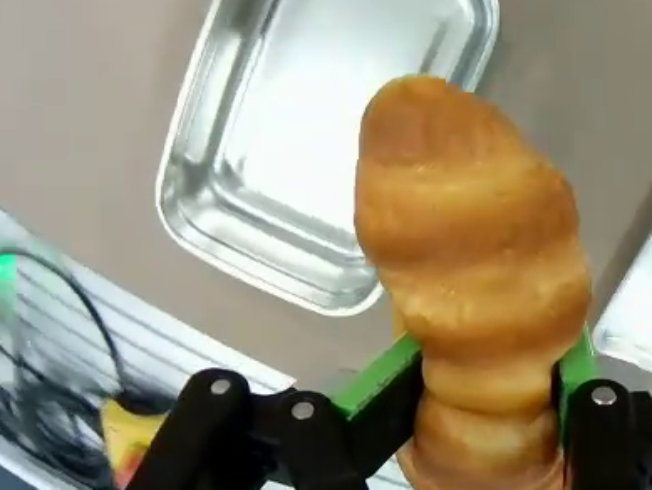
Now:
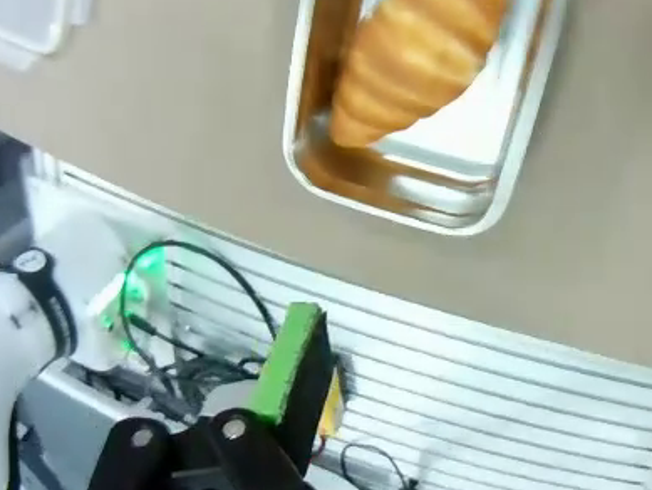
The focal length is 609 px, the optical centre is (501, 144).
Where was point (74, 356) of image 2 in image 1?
out of view
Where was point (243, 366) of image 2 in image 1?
[85, 397]
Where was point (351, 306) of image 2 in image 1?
[190, 350]
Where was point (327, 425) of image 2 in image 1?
hidden
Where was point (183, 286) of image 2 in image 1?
[30, 301]
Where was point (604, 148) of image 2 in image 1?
hidden
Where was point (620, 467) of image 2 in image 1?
out of view
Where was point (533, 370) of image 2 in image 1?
hidden
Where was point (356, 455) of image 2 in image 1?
out of view
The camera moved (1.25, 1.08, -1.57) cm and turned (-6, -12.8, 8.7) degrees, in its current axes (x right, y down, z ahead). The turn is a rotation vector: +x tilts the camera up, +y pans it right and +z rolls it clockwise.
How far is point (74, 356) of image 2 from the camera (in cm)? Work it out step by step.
Same point in image 1: out of view, so can't triangulate
Depth ≈ 54.2 cm
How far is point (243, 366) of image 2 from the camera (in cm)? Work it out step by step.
Same point in image 1: (85, 397)
Lens distortion: too large to triangulate
Depth ≈ 63.7 cm
